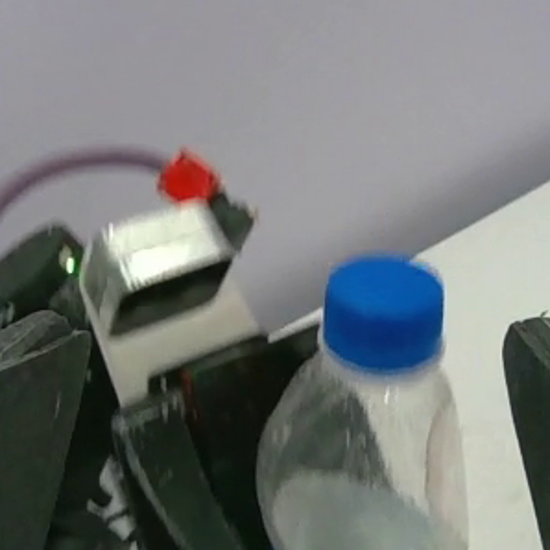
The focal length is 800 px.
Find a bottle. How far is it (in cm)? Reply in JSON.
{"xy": [360, 477], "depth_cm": 20.2}
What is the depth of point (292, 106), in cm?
77.2
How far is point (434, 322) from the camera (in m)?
0.193
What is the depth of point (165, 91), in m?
0.710
